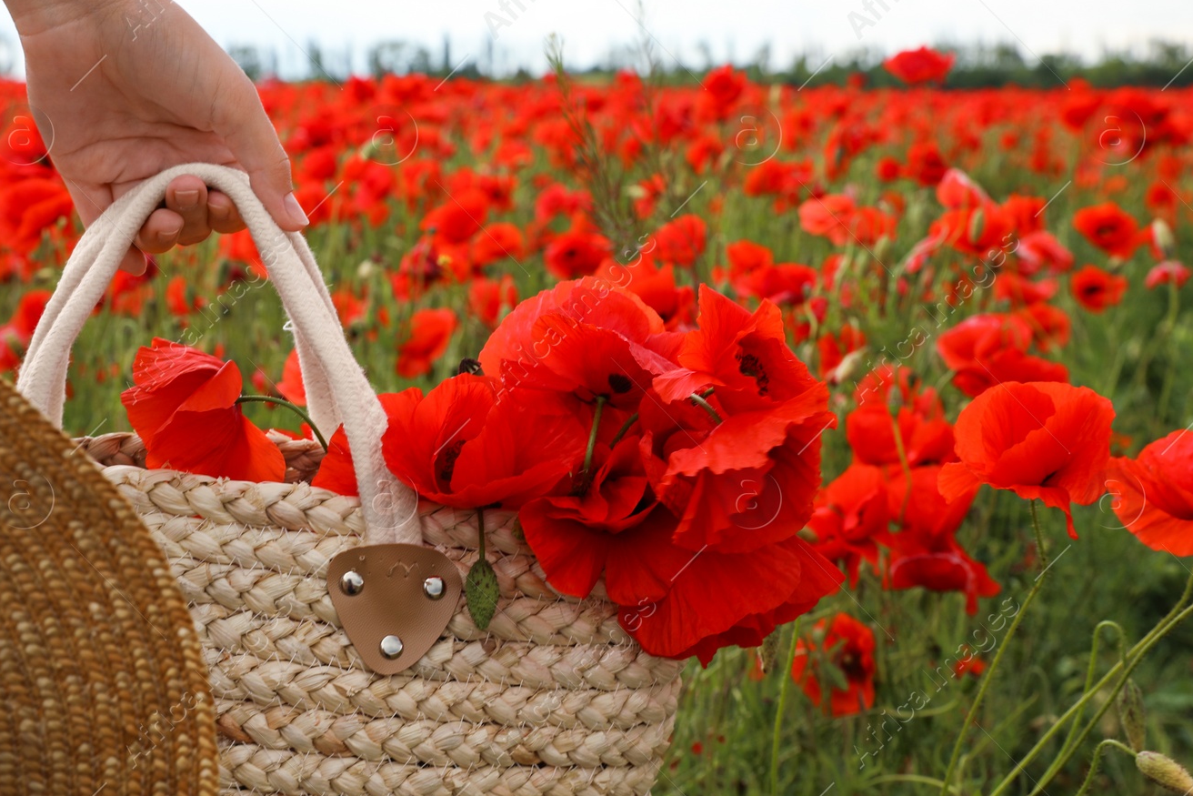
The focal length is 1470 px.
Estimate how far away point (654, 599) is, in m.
0.682
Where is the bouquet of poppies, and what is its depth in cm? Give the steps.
Pixel: (583, 452)
Endpoints: (135, 388), (816, 493)
Size in the image = sqrt((816 - 135)^2 + (493 - 388)^2) = 689 px
Real size ≈ 32.1 cm
Depth = focal length * real size / size in the image = 1470 * 32.1 / 689 = 68.5 cm
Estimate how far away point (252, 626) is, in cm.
68.1
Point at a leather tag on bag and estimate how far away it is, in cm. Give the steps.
Pixel: (394, 600)
Endpoints: (331, 595), (457, 605)
Size in the image = sqrt((457 - 331)^2 + (605 - 595)^2) = 126 px
Real size ≈ 5.8 cm
Depth = focal length * real size / size in the image = 1470 * 5.8 / 126 = 67.7 cm
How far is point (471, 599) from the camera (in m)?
0.669
